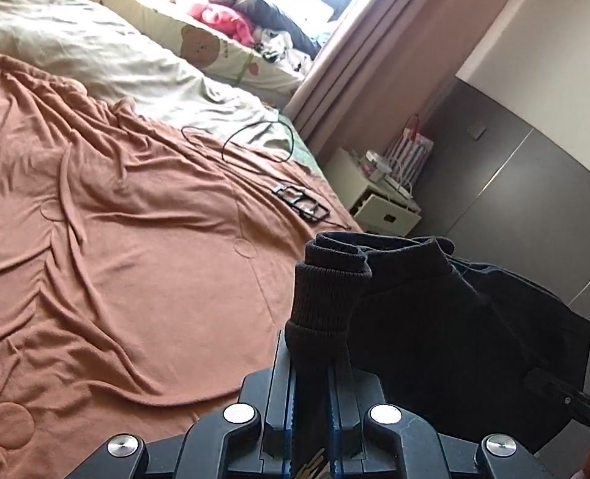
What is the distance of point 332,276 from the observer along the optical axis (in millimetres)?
100

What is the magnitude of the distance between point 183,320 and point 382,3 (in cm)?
156.6

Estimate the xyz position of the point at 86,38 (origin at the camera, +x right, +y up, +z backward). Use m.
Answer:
(-0.585, 0.557, -0.824)

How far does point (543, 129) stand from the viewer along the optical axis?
1447mm

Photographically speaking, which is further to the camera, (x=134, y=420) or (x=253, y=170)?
(x=253, y=170)

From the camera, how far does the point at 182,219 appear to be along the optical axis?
0.69 m

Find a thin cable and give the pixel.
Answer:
(292, 139)

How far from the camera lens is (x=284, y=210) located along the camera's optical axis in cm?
89.0

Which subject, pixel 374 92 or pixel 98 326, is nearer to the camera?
pixel 98 326

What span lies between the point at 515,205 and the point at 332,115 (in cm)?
95.2

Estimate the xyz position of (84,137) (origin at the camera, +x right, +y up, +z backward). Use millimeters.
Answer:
(-428, 207, -660)

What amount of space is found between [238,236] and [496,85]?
5.595 ft

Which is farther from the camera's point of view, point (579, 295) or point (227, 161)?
point (579, 295)

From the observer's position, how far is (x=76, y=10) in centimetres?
86.6

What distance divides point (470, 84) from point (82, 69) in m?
1.87

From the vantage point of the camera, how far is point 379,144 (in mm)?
1897

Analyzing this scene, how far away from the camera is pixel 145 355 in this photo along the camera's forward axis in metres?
0.43

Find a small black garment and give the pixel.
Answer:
(459, 325)

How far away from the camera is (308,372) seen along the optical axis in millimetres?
100
